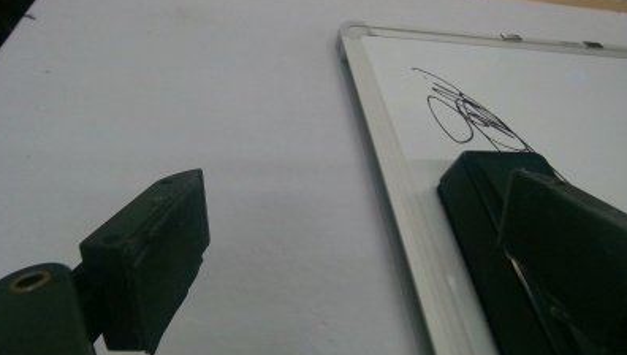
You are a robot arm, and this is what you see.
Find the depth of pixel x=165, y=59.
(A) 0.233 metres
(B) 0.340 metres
(A) 0.233 metres

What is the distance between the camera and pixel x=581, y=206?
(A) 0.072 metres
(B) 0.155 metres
(A) 0.072 metres

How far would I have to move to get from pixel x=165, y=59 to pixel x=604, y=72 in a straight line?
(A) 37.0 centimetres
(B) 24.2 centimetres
(A) 37.0 centimetres

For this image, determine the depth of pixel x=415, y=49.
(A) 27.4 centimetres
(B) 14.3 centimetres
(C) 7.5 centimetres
(A) 27.4 centimetres

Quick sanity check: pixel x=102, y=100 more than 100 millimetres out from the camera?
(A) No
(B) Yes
(B) Yes

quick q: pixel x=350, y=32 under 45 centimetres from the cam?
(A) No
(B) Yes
(B) Yes

